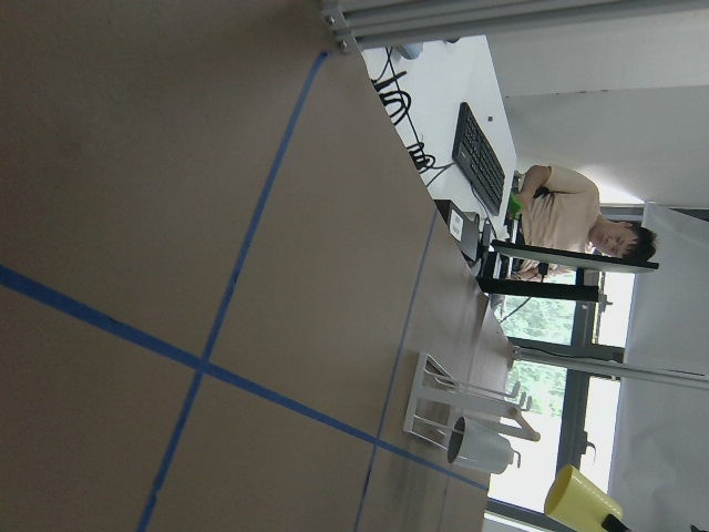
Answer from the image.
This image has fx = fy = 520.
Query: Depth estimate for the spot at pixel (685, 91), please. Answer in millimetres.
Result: Around 2092 mm.
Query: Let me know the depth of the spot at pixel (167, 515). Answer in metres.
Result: Around 0.419 m.
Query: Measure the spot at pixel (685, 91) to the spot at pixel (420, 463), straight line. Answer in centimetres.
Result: Around 200.7 cm.
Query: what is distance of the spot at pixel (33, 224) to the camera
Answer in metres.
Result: Around 0.309 m.
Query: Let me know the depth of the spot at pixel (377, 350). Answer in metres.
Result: Around 0.735 m.
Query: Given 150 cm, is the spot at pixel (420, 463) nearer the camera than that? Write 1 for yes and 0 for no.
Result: 1
